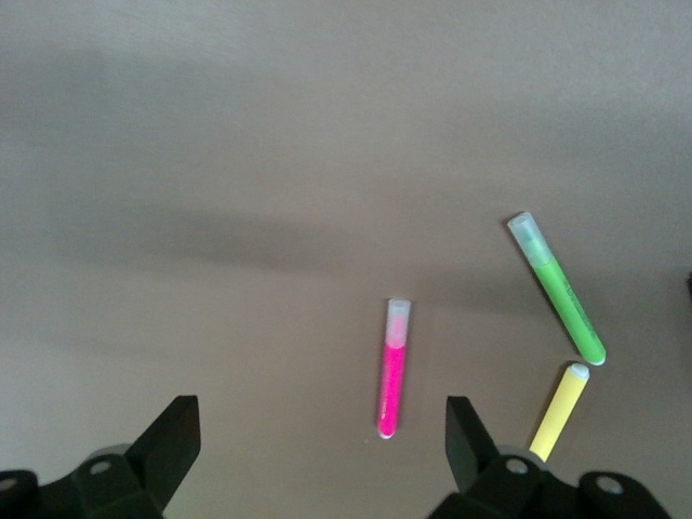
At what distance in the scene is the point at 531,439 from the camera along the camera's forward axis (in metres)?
0.35

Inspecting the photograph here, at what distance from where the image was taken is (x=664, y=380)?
31.4 centimetres

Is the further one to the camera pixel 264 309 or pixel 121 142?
pixel 264 309

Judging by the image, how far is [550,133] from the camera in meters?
0.25

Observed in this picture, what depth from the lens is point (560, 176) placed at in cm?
26.0

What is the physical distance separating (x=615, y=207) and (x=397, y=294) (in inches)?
6.01

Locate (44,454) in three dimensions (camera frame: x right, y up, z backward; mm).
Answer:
(-316, -198, -432)

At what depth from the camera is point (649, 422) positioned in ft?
1.09

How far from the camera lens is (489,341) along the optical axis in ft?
1.04

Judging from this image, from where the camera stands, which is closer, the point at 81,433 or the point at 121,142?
the point at 121,142

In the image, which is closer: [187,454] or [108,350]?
[187,454]

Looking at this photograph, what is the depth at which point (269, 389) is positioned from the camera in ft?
1.18

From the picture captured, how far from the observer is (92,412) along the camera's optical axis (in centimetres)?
39.7

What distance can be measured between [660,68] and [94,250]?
391 mm

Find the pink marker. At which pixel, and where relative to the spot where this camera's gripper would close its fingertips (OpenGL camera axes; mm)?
[393, 380], offset (45, -30, -170)

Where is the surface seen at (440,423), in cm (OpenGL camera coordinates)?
(7.8, -13.6, -35.6)

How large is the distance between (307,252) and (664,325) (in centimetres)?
25.9

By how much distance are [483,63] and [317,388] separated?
0.27m
